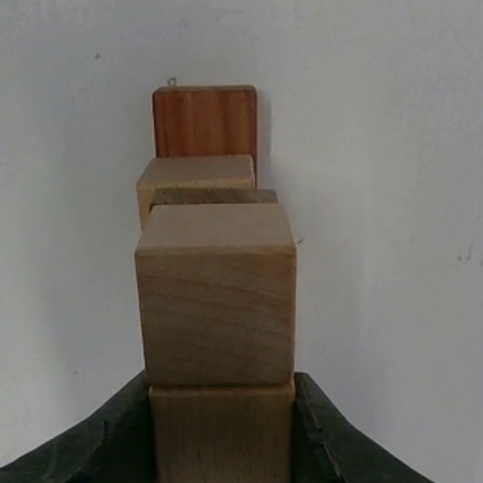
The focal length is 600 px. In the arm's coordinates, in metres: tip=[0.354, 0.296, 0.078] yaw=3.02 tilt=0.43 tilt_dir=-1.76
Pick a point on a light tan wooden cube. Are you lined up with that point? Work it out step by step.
Light tan wooden cube: at (221, 441)
Where the gripper would land: (226, 383)
Offset right in the picture ≈ -0.001 m
Offset up in the picture ≈ 0.001 m
Picture right, in the arm's axes = (cos(yaw), sin(yaw)) = (cos(3.02), sin(3.02)) = (-0.993, 0.121)
Picture up, in the arm's axes = (-sin(yaw), cos(yaw)) = (-0.121, -0.993)
Move = offset right × picture right + offset up × picture up = -0.001 × (-0.993, 0.121) + 0.001 × (-0.121, -0.993) = (0.001, -0.001) m
Target = tip + move = (0.354, 0.296) + (0.001, -0.001) = (0.355, 0.295) m
Length of the move = √(0.001² + (-0.001)²) = 0.001 m
Lined up (within 0.02 m)? 0.001 < 0.02, so yes
